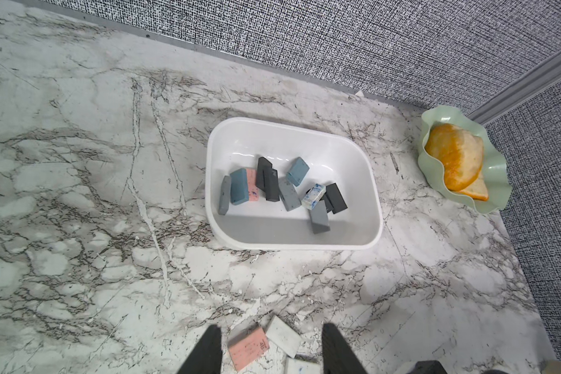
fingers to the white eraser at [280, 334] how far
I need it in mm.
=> 224 millimetres
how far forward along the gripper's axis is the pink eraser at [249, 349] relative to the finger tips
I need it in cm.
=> 11.1 centimetres
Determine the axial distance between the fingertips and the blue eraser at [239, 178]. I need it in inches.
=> 9.6 inches
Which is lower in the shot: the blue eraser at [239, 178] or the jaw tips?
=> the jaw tips
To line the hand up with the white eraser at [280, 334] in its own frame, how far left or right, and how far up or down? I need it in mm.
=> right: 15 millimetres; down: 182 millimetres
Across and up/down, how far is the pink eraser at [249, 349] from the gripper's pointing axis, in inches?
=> left: 0.8 inches; down: 7.1 inches
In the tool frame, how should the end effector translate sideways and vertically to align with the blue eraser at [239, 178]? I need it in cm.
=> left: 3.8 centimetres; down: 4.1 centimetres
